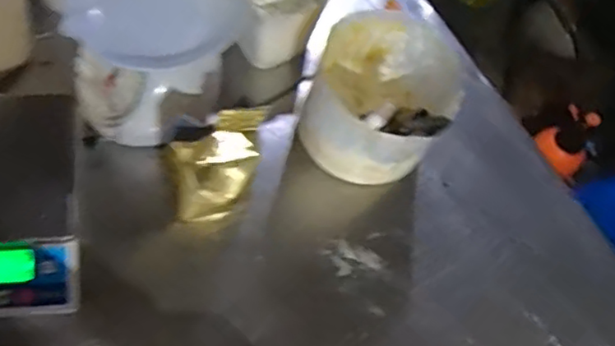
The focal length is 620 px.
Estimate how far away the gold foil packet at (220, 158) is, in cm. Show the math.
Opposite edges: (219, 111), (218, 219)
Real size: about 12.3 cm
Size in pixels = sqrt((219 - 218)^2 + (219 - 111)^2) = 108 px
Distance = focal length * real size / size in pixels = 620 * 12.3 / 108 = 70.6 cm
